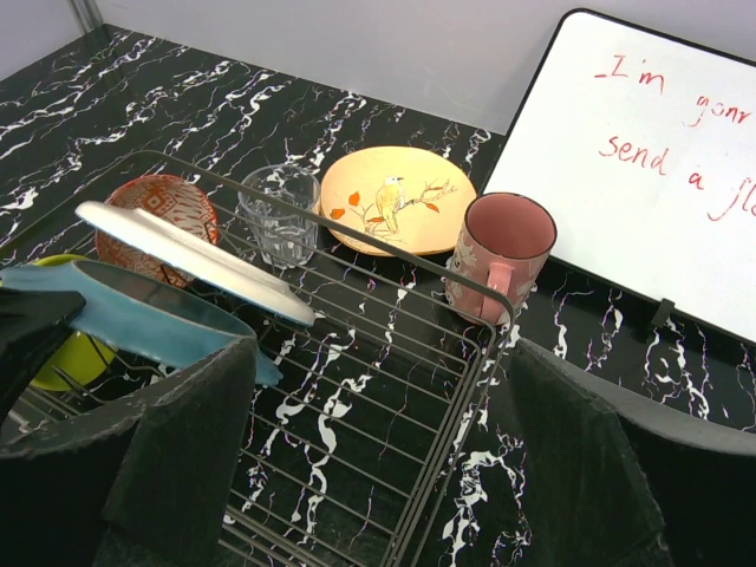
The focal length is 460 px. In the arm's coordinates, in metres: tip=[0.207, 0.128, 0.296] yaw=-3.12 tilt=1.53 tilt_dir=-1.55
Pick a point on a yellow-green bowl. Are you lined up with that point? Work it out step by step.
Yellow-green bowl: at (77, 357)
Spot straight below the gripper: (367, 528)
Error right in the picture: about -0.250 m
Error up in the picture: about 0.116 m
Picture right, in the arm's axes = (cos(yaw), sin(yaw)) = (cos(-3.12), sin(-3.12)) = (-1.000, -0.022)
Picture up, in the arm's axes = (-sin(yaw), cos(yaw)) = (0.022, -1.000)
Move = error right * picture right + error up * picture up = -0.250 * (-1.000, -0.022) + 0.116 * (0.022, -1.000) = (0.253, -0.111) m
New position = tip + move = (0.207, 0.128) + (0.253, -0.111) = (0.460, 0.017) m
Length of the move = sqrt(0.253^2 + (-0.111)^2) = 0.276 m
Lined up (within 0.02 m)? 0.276 >= 0.02, so no
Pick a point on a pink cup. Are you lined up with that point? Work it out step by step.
Pink cup: at (508, 236)
Spot straight below the gripper: (367, 528)
Error right in the picture: about 0.135 m
Error up in the picture: about 0.251 m
Picture right, in the arm's axes = (cos(yaw), sin(yaw)) = (cos(-3.12), sin(-3.12)) = (-1.000, -0.022)
Picture up, in the arm's axes = (-sin(yaw), cos(yaw)) = (0.022, -1.000)
Move = error right * picture right + error up * picture up = 0.135 * (-1.000, -0.022) + 0.251 * (0.022, -1.000) = (-0.129, -0.254) m
New position = tip + move = (0.207, 0.128) + (-0.129, -0.254) = (0.078, -0.126) m
Length of the move = sqrt((-0.129)^2 + (-0.254)^2) = 0.285 m
Lined up (within 0.02 m)? 0.285 >= 0.02, so no
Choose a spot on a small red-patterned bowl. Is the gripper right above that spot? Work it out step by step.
Small red-patterned bowl: at (169, 197)
Spot straight below the gripper: (367, 528)
Error right in the picture: about -0.201 m
Error up in the picture: about 0.271 m
Picture right, in the arm's axes = (cos(yaw), sin(yaw)) = (cos(-3.12), sin(-3.12)) = (-1.000, -0.022)
Picture up, in the arm's axes = (-sin(yaw), cos(yaw)) = (0.022, -1.000)
Move = error right * picture right + error up * picture up = -0.201 * (-1.000, -0.022) + 0.271 * (0.022, -1.000) = (0.207, -0.267) m
New position = tip + move = (0.207, 0.128) + (0.207, -0.267) = (0.414, -0.139) m
Length of the move = sqrt(0.207^2 + (-0.267)^2) = 0.338 m
Lined up (within 0.02 m)? 0.338 >= 0.02, so no
